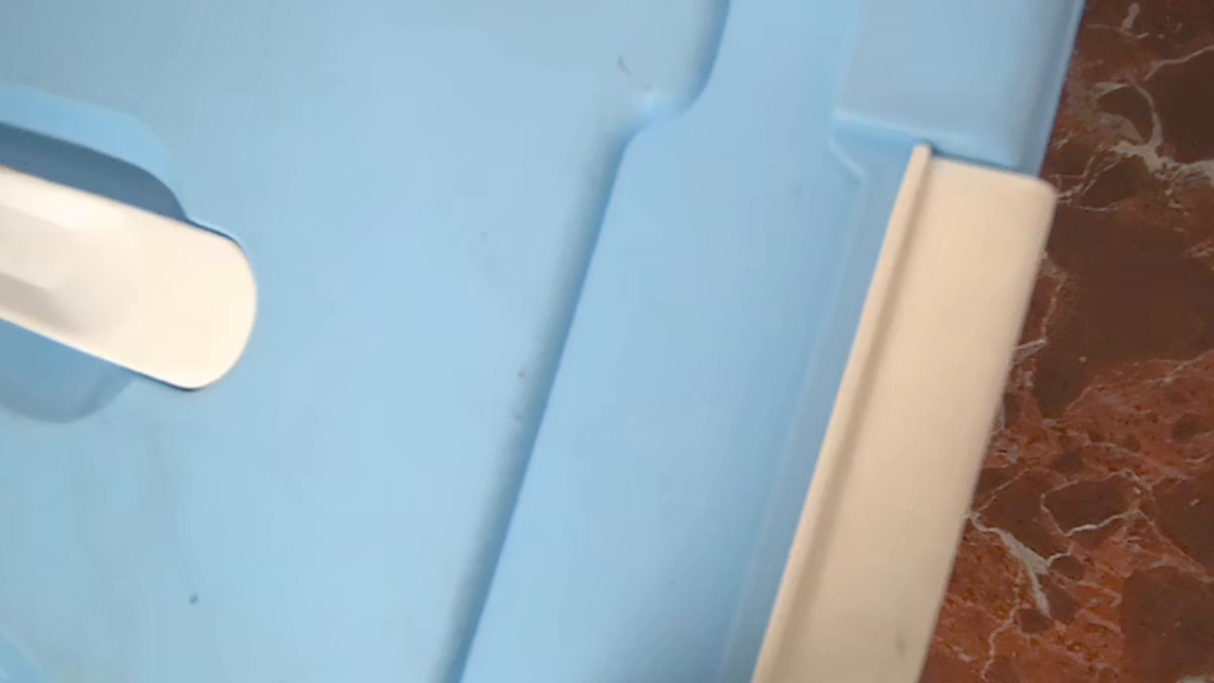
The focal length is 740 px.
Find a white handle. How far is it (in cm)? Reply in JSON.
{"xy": [118, 281], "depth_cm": 13.0}
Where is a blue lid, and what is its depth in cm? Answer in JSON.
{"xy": [531, 32], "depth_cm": 11.4}
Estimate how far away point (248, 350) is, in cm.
12.3
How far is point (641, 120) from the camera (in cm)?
10.7
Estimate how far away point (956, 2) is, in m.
0.09
